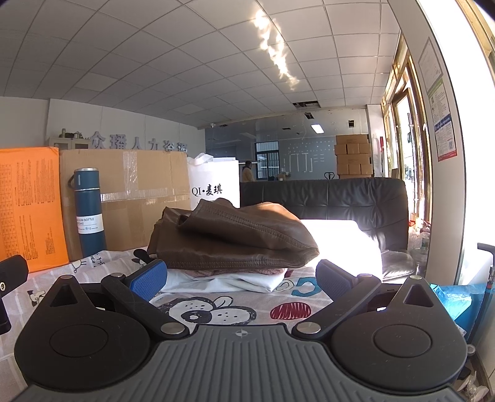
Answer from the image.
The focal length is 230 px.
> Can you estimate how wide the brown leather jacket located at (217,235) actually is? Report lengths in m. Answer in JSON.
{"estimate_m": 0.087}
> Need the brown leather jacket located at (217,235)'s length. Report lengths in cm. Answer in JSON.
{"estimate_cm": 23.7}
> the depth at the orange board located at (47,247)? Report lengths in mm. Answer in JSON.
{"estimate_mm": 389}
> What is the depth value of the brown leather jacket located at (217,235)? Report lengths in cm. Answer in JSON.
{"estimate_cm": 31.4}
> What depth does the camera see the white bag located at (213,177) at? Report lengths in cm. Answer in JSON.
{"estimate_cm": 84.3}
